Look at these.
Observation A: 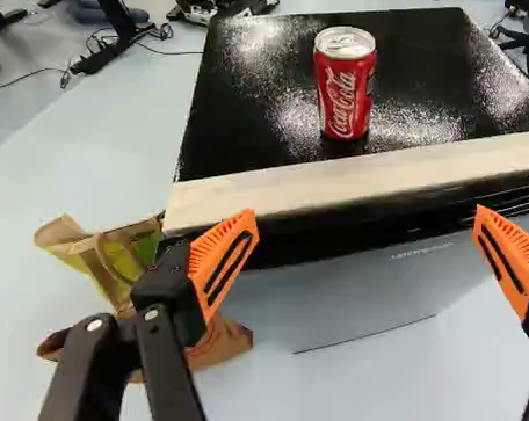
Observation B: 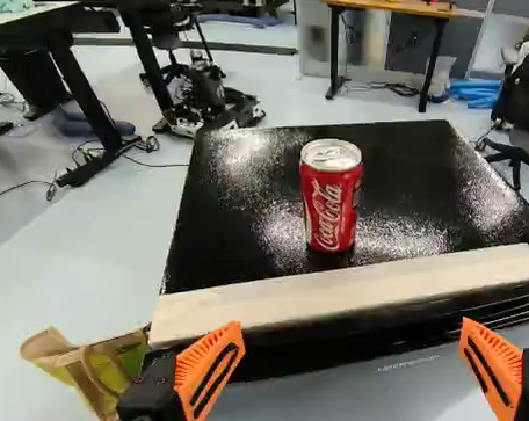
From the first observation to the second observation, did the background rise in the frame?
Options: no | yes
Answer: no
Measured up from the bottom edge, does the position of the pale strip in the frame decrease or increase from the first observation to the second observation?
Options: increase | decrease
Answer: decrease
